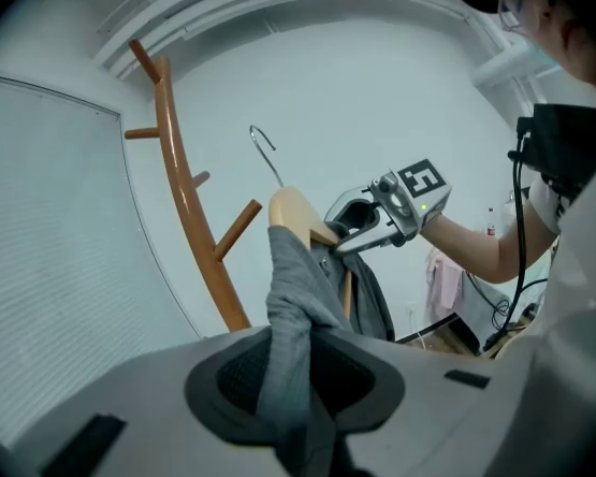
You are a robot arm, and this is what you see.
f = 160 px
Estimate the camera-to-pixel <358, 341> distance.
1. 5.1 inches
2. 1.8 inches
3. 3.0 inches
3. 3.0 inches
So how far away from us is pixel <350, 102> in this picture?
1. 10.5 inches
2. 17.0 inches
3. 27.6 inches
3. 27.6 inches
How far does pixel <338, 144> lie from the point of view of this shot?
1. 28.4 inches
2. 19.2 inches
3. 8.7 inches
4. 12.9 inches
1. 28.4 inches
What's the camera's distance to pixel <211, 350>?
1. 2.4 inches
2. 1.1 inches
1. 2.4 inches
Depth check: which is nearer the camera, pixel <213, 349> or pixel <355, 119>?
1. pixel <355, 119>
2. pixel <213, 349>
2. pixel <213, 349>
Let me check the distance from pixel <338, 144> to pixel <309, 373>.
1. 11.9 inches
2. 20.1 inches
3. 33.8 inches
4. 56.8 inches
3. 33.8 inches
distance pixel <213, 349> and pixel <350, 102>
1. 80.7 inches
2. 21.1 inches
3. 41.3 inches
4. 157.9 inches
3. 41.3 inches
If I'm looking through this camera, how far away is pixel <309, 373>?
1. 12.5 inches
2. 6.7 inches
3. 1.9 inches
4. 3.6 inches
4. 3.6 inches
